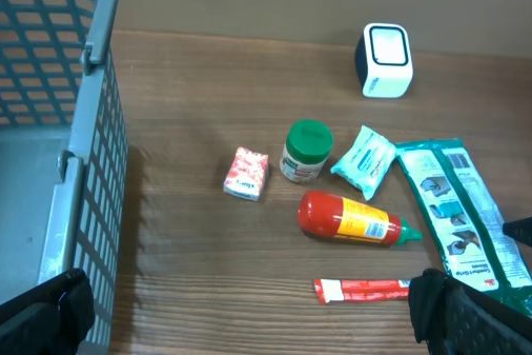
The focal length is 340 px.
Query: A stop to keep the green-lidded jar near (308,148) from being dragged toward the gripper should go on which side of the green-lidded jar, left or right, in the camera's view?
Result: left
Query: In a Cartesian frame with y pointing up over the image, would subtracting the y of the green-lidded jar from the y of the red sauce bottle near (333,217) give a positive or negative number?
Result: negative
